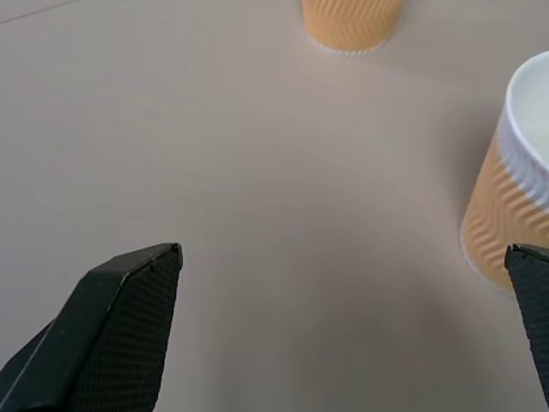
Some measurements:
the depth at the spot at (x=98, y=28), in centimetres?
30.1 cm
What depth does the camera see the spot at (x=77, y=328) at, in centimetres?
6.7 cm
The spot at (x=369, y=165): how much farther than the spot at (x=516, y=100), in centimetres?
6.6 cm
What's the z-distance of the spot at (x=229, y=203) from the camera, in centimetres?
23.2 cm
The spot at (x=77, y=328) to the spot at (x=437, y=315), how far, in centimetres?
16.5 cm
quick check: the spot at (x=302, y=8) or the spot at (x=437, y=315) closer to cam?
The spot at (x=437, y=315)
